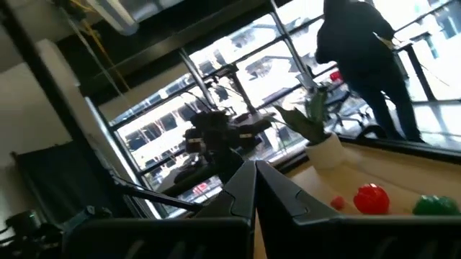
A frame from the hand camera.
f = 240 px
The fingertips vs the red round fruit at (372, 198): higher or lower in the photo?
higher
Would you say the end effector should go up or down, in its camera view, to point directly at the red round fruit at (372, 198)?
down
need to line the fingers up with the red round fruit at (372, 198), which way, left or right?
right
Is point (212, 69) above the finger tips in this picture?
yes
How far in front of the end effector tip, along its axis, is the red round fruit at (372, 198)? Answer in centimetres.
24.6
